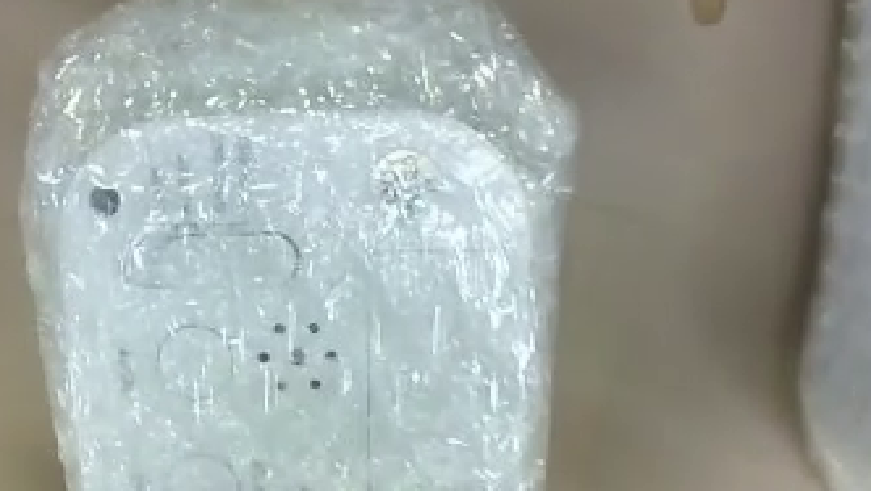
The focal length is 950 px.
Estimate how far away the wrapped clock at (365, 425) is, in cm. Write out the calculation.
True size ≈ 7.6 cm
Edge pixels: (50, 401), (547, 440)
Size in pixels = √((547 − 50)² + (440 − 401)²) = 499 px
Distance = focal length × true size ÷ size in pixels = 950 × 7.6 ÷ 499 = 14.5 cm
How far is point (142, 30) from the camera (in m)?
0.136
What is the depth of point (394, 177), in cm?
13.0
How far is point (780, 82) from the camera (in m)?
0.175
